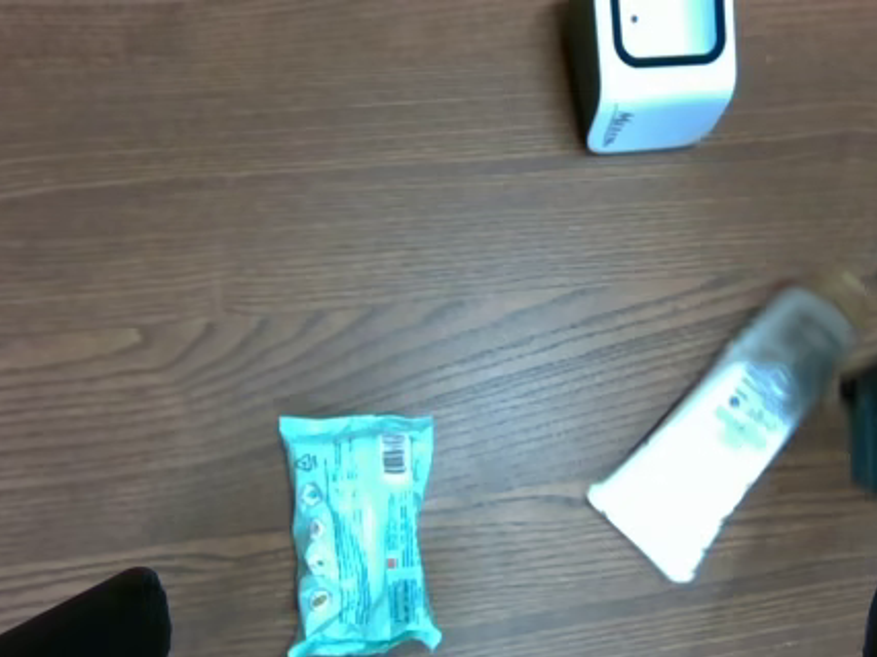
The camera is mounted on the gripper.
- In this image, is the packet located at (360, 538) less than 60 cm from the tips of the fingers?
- yep
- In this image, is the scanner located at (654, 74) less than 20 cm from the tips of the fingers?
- nope
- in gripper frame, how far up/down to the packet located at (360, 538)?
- 16.3 cm down
